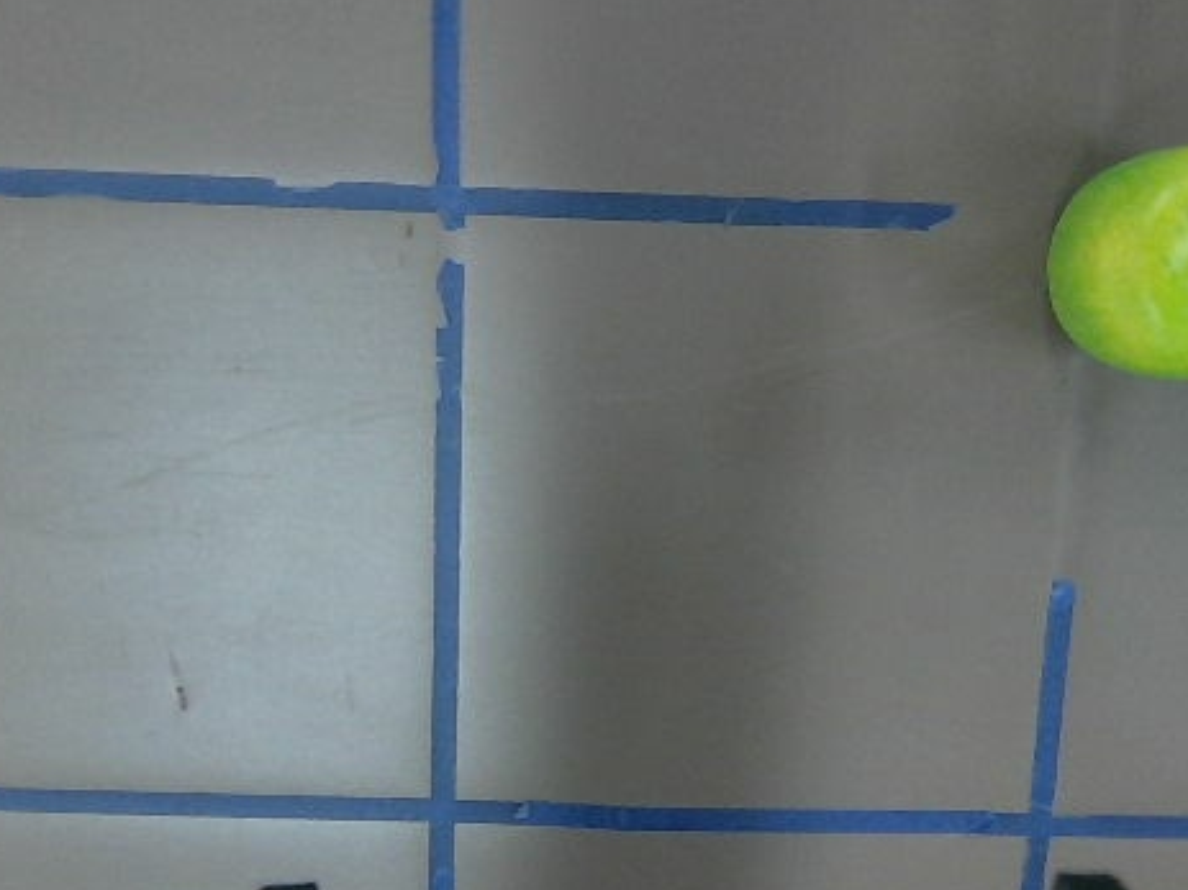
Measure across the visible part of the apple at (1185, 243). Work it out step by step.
Real size ≈ 7.6 cm
Endpoints: (1185, 147), (1185, 378)
Apparent size = 378 - 147 = 231 px
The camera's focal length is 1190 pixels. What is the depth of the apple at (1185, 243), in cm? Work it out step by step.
Distance from the camera = focal length × real size / apparent size = 1190 × 7.6 / 231 = 39.2 cm
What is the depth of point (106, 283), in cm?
43.5
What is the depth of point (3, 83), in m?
0.423
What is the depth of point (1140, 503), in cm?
46.0
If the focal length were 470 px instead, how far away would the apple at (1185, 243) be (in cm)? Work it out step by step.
Distance from the camera = focal length × real size / apparent size = 470 × 7.6 / 231 = 15.5 cm
